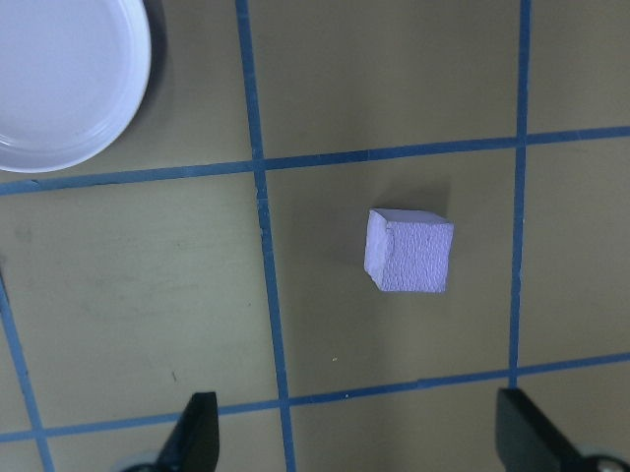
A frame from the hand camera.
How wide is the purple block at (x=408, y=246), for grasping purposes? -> Around 7.4 cm across.
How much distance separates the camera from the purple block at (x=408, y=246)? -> The depth is 36.2 cm.
